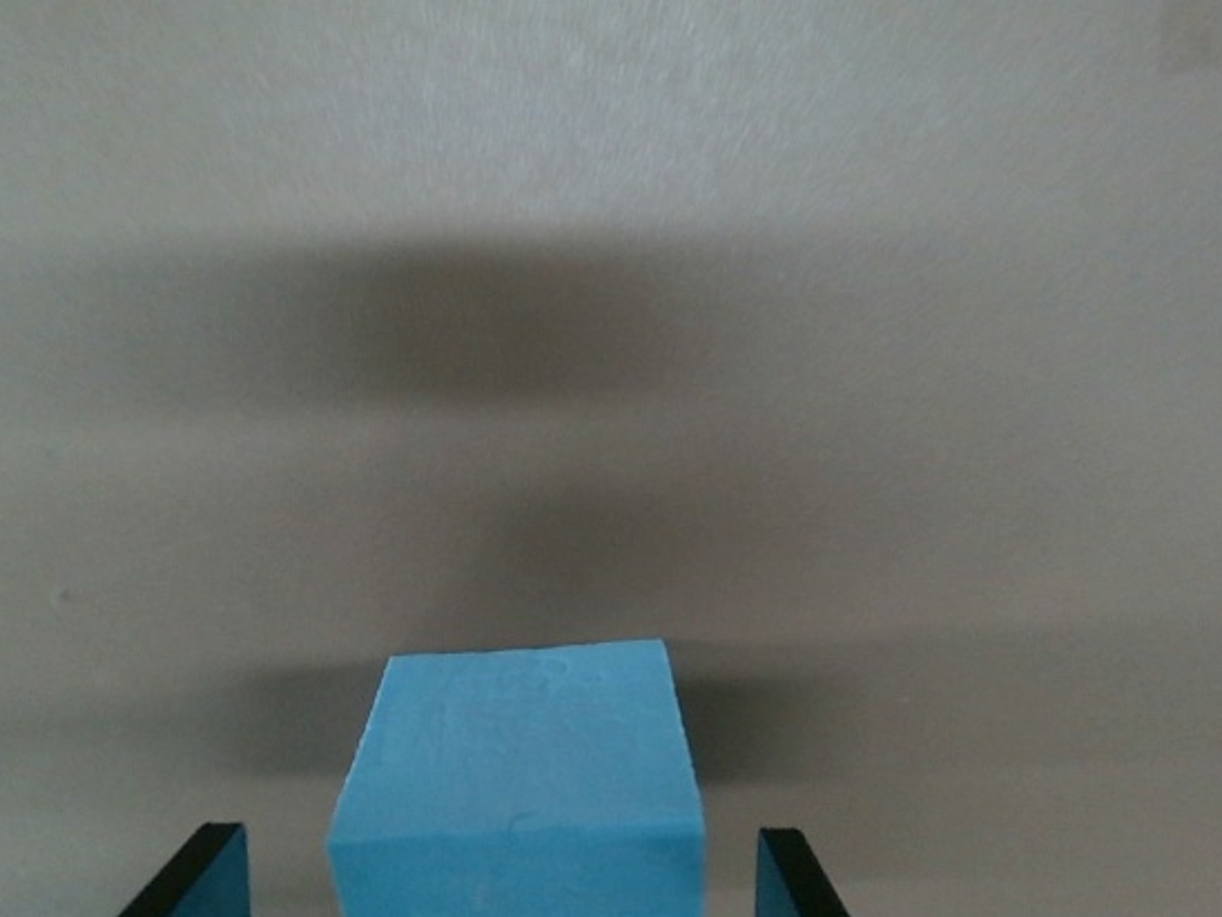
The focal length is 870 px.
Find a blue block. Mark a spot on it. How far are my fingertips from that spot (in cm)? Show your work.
Where the fingertips would meet: at (505, 845), depth ≈ 16.4 cm
Blue block: at (520, 837), depth ≈ 13.1 cm
Ahead = object depth - fingertip depth = 13.1 - 16.4 = -3.3 cm
Right of the fingertips ≈ 0.4 cm
Down from the fingertips ≈ -1.4 cm
Total distance = sqrt(ahead^2 + right^2 + down^2) = sqrt((-3.3)^2 + 0.4^2 + (-1.4)^2) = 3.6 cm
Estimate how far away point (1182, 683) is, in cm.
19.8
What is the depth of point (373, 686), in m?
0.20
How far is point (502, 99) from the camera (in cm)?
15.1
